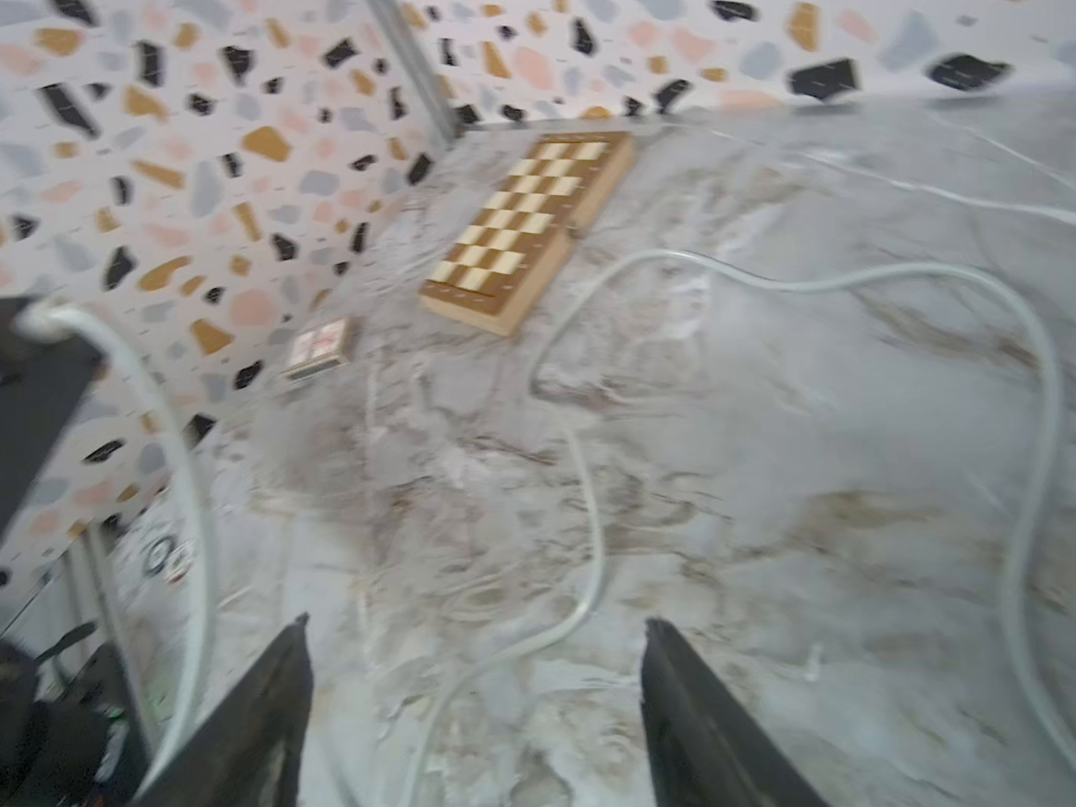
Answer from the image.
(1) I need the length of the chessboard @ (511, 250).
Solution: 9.5 in
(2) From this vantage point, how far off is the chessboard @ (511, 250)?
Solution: 19.9 in
